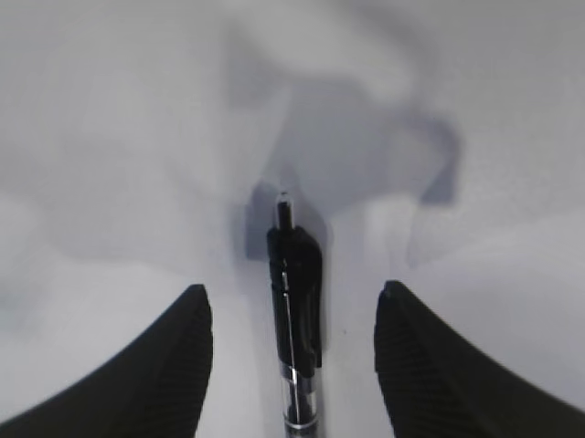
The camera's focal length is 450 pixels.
if the hand moves 26 millimetres straight ahead, does it still fall short of the pen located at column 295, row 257
No
